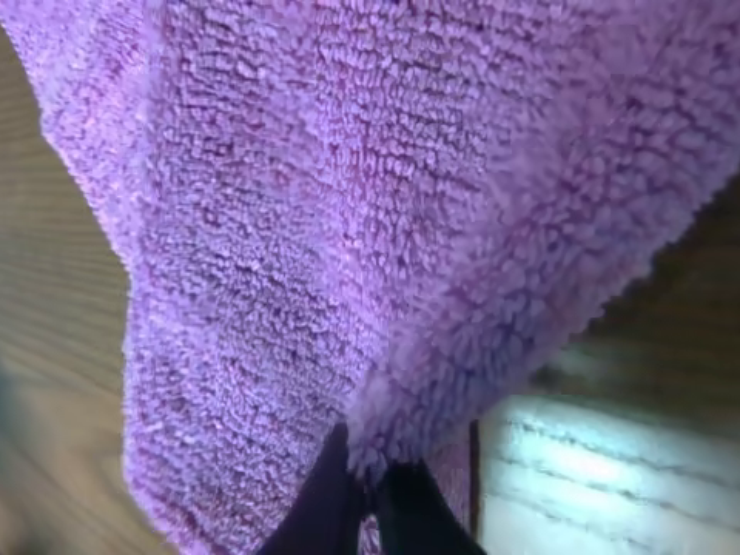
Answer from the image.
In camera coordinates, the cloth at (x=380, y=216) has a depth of 9.4 centimeters.
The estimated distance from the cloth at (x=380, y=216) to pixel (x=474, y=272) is 2.1 centimeters.
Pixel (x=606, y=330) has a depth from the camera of 8.7 centimeters.
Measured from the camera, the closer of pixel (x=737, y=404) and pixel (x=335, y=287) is pixel (x=737, y=404).
